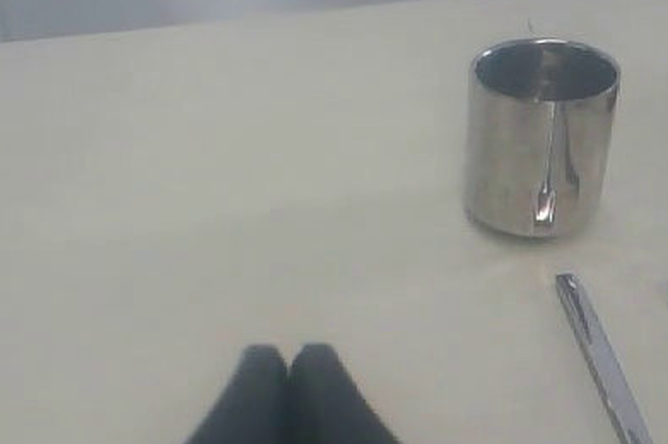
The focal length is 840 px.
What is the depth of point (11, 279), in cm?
42.2
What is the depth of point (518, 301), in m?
0.388
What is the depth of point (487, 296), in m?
0.391
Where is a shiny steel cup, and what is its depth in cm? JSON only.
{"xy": [564, 123], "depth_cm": 37.4}
